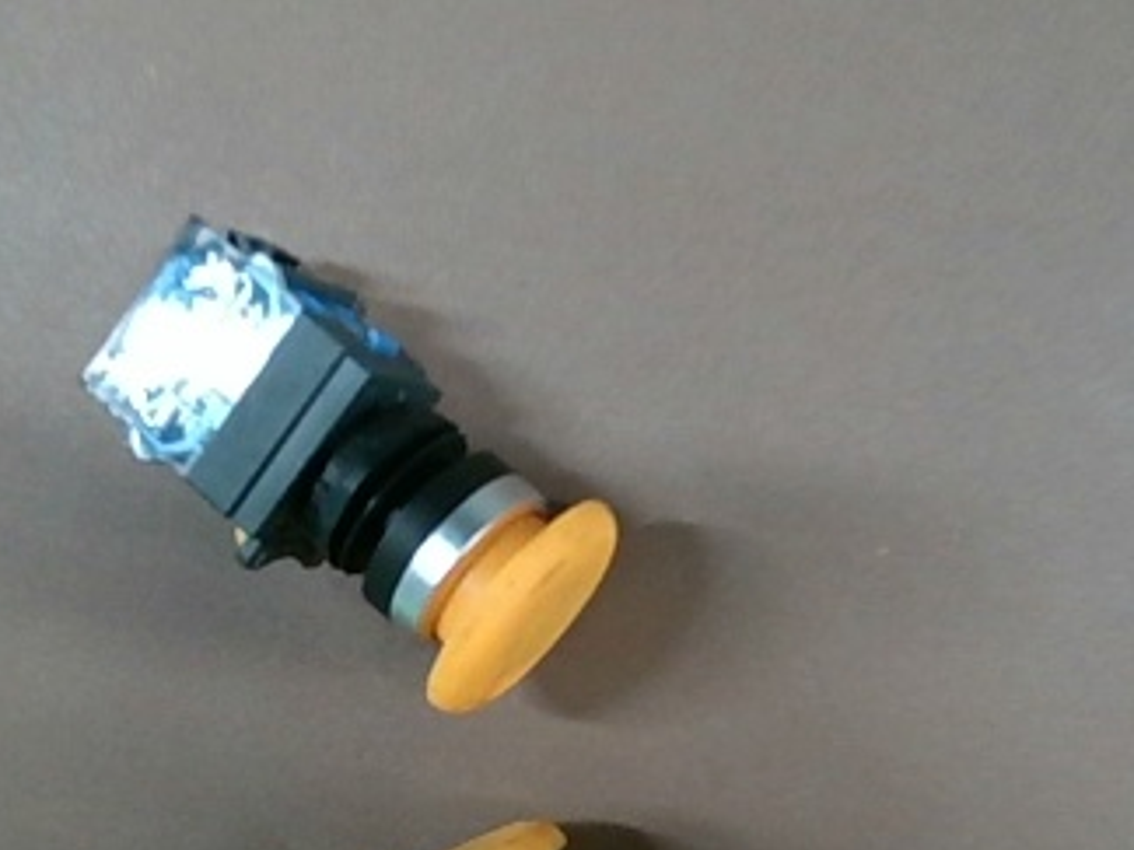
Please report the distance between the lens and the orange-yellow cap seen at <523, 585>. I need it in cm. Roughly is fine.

around 18 centimetres

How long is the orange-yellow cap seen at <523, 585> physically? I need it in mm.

around 35 millimetres

